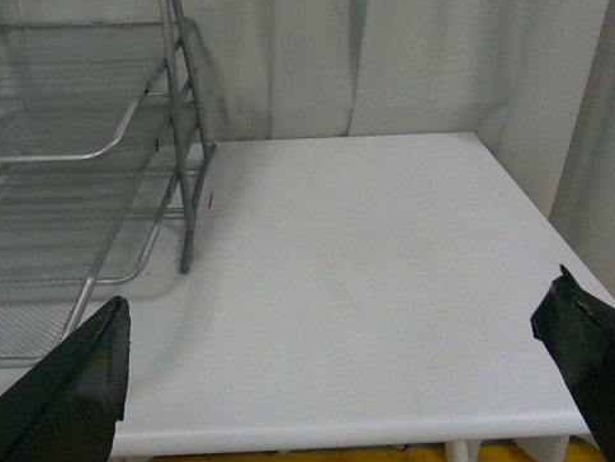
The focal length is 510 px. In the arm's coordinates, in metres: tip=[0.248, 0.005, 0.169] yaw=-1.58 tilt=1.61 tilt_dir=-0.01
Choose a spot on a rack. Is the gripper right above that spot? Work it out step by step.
Rack: pixel (76, 154)
Spot straight below the gripper: below the image
Offset right in the image: about -0.166 m
Offset up in the image: about 0.276 m
Image right, in the arm's axes = (cos(yaw), sin(yaw)) = (cos(-1.58), sin(-1.58)) = (-0.009, -1.000)
Image up, in the arm's axes = (-sin(yaw), cos(yaw)) = (1.000, -0.009)
Move = offset right * image right + offset up * image up = -0.166 * (-0.009, -1.000) + 0.276 * (1.000, -0.009) = (0.277, 0.164) m
Goal = tip + move = (0.248, 0.005) + (0.277, 0.164) = (0.525, 0.169) m
Distance to move = sqrt(0.277^2 + 0.164^2) = 0.322 m
Lined up (within 0.02 m)? 0.322 >= 0.02, so no
